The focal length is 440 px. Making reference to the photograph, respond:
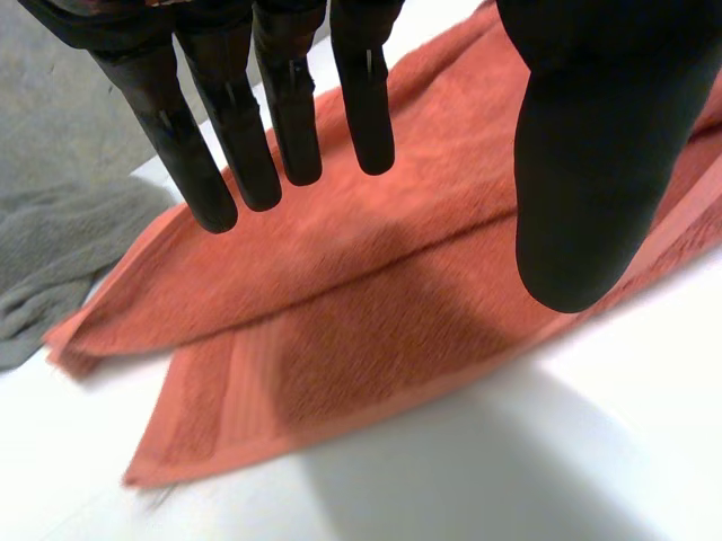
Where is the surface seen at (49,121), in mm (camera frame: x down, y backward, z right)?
(-201, -576, -411)

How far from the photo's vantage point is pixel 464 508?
13.5 centimetres

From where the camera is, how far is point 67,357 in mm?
267

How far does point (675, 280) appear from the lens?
157mm

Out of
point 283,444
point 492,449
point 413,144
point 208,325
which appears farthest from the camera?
point 413,144

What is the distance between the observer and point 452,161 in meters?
0.26

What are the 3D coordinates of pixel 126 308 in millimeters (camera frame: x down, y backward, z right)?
(20, -262, -140)

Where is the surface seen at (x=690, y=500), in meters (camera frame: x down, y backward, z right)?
(0.059, -0.114, 0.085)

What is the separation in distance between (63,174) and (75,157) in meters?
0.03

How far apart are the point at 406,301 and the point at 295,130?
0.10 m

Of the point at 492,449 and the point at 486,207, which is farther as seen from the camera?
the point at 486,207

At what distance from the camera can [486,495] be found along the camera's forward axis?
135 millimetres

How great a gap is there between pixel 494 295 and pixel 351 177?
5.49 inches

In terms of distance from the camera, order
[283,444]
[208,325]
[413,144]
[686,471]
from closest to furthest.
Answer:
[686,471]
[283,444]
[208,325]
[413,144]

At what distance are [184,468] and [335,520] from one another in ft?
0.27

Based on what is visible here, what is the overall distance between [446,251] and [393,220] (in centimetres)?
3.5

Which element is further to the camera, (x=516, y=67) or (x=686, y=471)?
(x=516, y=67)

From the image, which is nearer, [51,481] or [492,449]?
[492,449]

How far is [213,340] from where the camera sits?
0.815 ft

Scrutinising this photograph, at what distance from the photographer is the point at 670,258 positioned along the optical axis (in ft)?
0.53

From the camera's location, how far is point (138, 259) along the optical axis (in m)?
0.26

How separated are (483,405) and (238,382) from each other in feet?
0.39

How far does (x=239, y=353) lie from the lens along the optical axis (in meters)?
0.23
